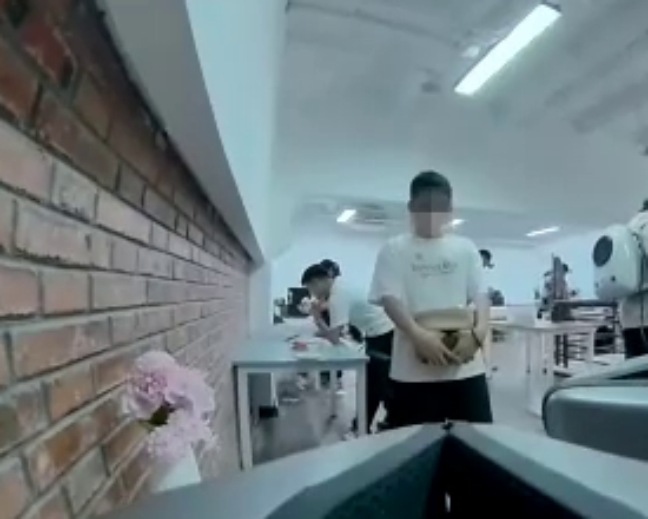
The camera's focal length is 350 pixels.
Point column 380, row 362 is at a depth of 92.9 in.
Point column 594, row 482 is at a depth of 2.0 in.
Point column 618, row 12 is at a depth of 72.0 in.
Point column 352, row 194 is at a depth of 134.6 in.
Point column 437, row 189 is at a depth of 54.5 in.
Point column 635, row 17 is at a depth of 70.6 in.
